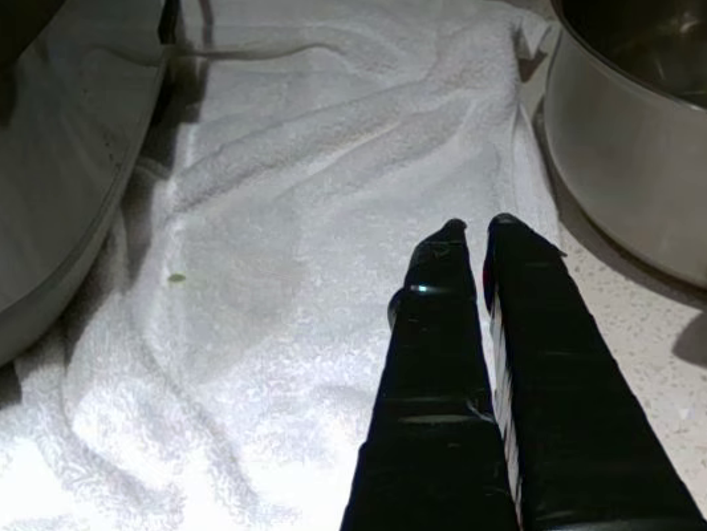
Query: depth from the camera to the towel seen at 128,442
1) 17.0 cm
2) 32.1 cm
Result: 2) 32.1 cm
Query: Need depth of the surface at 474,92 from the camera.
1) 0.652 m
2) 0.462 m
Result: 2) 0.462 m
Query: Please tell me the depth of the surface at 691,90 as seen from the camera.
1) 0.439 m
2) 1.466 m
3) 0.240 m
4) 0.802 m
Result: 1) 0.439 m
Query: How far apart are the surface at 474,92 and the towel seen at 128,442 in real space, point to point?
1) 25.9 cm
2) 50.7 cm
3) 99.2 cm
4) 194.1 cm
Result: 1) 25.9 cm
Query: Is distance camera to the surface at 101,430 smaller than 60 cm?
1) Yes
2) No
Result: 1) Yes
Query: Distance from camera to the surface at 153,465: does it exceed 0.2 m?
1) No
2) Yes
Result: 2) Yes
